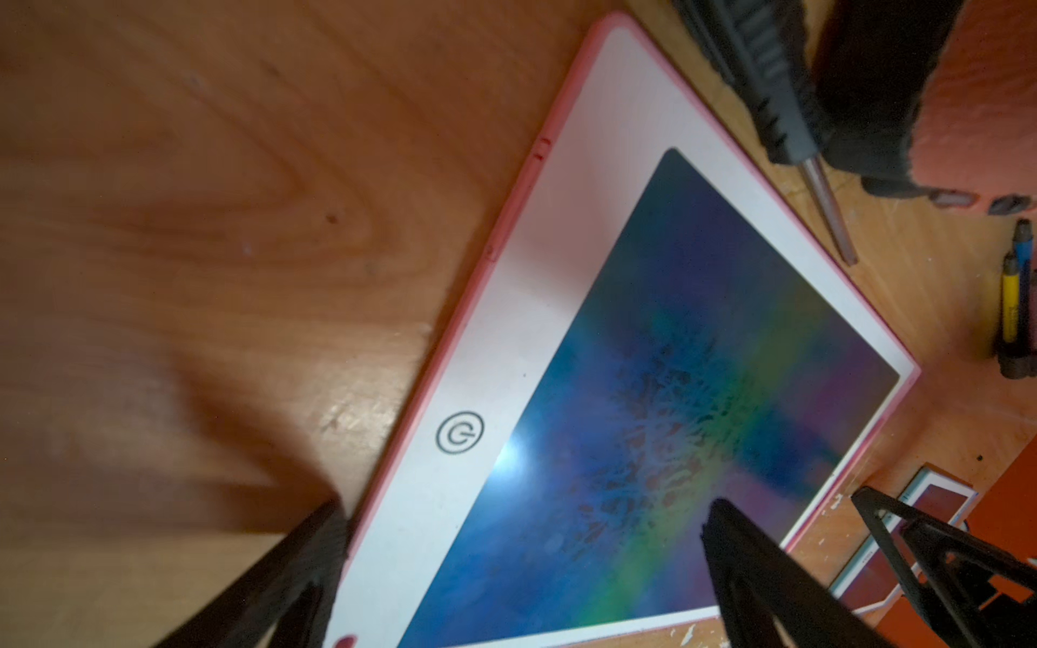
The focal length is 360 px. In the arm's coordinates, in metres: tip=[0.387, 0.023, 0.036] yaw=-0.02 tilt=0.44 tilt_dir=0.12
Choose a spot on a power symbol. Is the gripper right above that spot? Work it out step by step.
Power symbol: pixel (460, 431)
Going straight down, the gripper lands at: (501, 478)
Offset right in the picture ≈ -0.010 m
Offset up in the picture ≈ 0.020 m
Picture right, in the arm's axes = (cos(yaw), sin(yaw)) = (cos(-0.02), sin(-0.02)) = (1.000, -0.020)
Picture up, in the arm's axes = (-sin(yaw), cos(yaw)) = (0.020, 1.000)
Move = offset right × picture right + offset up × picture up = -0.010 × (1.000, -0.020) + 0.020 × (0.020, 1.000) = (-0.010, 0.020) m
New position = tip + move = (0.387, 0.023) + (-0.010, 0.020) = (0.377, 0.043) m
Distance to move = √((-0.010)² + 0.020²) = 0.022 m
Lined up (within 0.02 m)? 0.022 ≥ 0.02, so no
